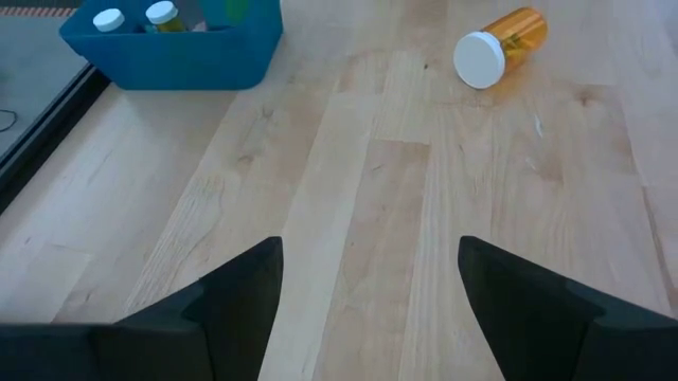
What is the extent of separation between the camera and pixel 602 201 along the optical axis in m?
0.224

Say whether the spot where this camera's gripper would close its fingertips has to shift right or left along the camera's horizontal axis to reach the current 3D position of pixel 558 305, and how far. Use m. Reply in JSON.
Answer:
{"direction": "right", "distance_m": 0.031}

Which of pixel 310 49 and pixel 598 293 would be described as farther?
pixel 310 49

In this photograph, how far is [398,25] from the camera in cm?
35.3

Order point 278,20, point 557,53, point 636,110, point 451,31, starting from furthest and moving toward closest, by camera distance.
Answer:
point 278,20
point 451,31
point 557,53
point 636,110

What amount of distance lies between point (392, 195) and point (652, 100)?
0.704 ft

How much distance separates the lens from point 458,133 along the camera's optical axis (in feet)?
0.883

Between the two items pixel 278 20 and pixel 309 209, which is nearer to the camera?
pixel 309 209

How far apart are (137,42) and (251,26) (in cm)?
10.3

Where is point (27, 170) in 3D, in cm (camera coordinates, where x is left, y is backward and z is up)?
(28.5, -30.7, 2.1)

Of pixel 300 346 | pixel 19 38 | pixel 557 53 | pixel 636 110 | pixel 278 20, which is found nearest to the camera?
pixel 300 346

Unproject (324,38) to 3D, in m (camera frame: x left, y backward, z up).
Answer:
(0.018, -0.359, 0.163)

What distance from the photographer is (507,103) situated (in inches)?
10.96

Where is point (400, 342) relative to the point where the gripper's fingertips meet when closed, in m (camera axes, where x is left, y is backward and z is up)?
(-0.024, -0.087, -0.066)

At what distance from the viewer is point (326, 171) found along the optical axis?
0.268 metres

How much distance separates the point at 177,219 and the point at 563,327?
10.26 inches

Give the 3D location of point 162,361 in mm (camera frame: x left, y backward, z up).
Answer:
(25, -48, -24)

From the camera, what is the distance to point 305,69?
0.337 m

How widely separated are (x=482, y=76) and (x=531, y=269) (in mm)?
239

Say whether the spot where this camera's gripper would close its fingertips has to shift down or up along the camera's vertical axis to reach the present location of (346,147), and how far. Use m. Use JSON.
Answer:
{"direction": "up", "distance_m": 0.056}

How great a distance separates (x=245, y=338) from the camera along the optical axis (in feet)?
0.252

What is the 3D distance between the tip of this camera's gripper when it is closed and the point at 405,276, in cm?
11.6

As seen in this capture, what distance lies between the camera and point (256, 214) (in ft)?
0.840

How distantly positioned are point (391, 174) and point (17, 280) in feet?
0.953

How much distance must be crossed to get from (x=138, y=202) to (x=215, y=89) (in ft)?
0.432

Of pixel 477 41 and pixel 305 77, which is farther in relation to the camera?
pixel 305 77

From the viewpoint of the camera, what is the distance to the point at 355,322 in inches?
8.10
